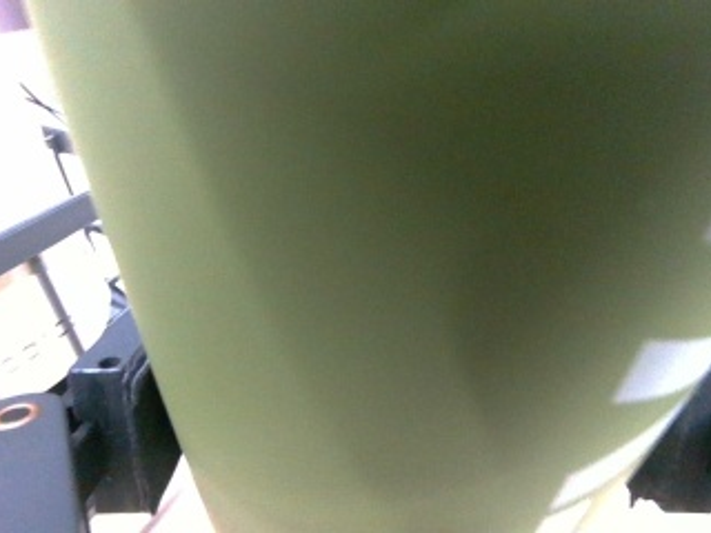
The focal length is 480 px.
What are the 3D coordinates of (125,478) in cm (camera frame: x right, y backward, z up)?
(-3.5, -7.2, -3.3)

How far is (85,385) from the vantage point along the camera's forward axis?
6.8 centimetres

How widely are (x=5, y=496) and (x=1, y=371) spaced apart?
0.10 metres

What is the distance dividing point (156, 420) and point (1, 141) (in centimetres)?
8.8

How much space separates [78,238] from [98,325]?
30 mm

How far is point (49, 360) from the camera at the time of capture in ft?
0.45

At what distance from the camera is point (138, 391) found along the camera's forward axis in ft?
0.23

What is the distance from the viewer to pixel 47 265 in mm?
129

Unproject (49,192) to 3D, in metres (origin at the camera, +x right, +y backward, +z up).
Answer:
(-0.086, -0.132, 0.021)

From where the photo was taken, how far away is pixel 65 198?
0.13 m

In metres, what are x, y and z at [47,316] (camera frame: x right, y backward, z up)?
(-0.088, -0.133, -0.014)

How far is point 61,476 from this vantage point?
0.178ft

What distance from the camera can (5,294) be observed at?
12.2 centimetres

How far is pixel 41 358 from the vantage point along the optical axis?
135mm

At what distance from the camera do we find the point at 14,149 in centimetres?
11.8
